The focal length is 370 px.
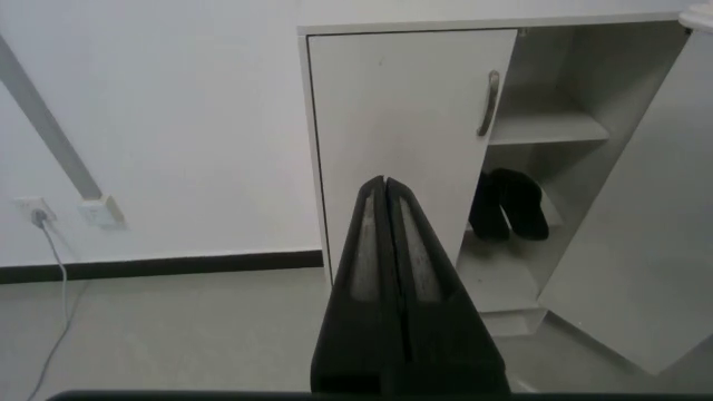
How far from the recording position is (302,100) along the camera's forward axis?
2.698 feet

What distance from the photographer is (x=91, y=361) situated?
101.8cm

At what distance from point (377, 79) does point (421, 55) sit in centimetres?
6.6

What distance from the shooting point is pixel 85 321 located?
3.603 ft

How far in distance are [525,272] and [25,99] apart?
1.286 meters

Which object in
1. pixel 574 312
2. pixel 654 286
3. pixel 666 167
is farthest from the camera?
pixel 574 312

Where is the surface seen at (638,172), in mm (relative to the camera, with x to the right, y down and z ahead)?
(503, -57, 638)

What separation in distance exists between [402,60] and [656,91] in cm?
42.7

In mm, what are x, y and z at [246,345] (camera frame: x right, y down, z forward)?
(-309, 405, 1041)

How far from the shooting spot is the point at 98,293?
1161 millimetres

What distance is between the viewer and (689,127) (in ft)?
1.839

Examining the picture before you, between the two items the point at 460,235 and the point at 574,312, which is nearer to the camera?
the point at 460,235

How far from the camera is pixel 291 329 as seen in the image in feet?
3.529

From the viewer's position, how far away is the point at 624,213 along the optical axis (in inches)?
27.14

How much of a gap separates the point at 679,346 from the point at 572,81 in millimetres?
597

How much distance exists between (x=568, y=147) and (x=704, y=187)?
0.264 meters

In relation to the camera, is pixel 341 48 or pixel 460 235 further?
pixel 460 235

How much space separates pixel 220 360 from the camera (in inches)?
39.95

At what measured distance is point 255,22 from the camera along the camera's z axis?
73.1 cm

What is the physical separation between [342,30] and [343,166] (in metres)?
0.207

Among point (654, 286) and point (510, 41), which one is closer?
point (510, 41)

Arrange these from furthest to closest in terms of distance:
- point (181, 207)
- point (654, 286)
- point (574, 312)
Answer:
1. point (181, 207)
2. point (574, 312)
3. point (654, 286)

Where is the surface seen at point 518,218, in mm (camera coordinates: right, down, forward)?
(377, 33, 836)
